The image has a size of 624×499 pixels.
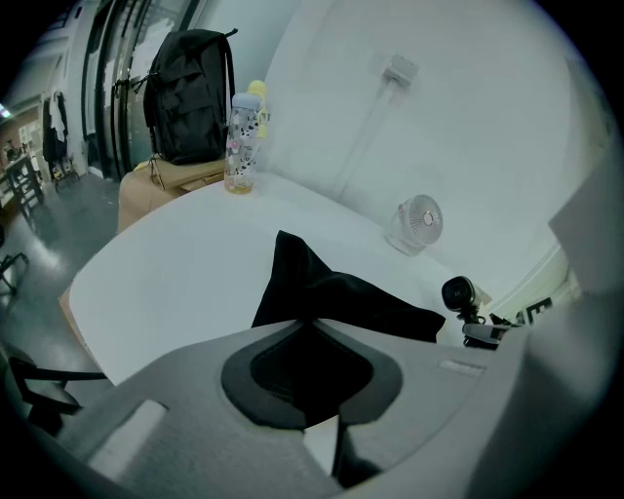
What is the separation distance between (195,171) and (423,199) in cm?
63.8

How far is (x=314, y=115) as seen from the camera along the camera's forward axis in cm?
38.0

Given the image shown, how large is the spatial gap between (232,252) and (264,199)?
193 mm

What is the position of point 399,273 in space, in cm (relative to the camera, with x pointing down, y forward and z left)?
(6.5, 33.1, -22.7)

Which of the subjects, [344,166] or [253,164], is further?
[344,166]

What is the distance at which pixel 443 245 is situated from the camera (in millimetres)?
546

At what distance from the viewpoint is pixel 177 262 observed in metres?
0.160

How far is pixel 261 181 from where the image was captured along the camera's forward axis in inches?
16.72

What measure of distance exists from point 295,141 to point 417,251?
0.549 m

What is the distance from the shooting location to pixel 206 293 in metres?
0.150

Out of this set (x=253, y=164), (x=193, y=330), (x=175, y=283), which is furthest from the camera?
(x=253, y=164)

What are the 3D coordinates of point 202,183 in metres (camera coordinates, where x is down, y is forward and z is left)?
(-0.172, 0.329, 0.284)

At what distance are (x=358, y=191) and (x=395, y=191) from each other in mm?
140

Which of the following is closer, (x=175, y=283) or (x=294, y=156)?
(x=175, y=283)

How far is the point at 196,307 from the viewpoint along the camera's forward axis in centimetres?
13.5

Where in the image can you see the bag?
[331,290]

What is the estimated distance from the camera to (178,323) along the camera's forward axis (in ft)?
0.381

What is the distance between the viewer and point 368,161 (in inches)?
17.49
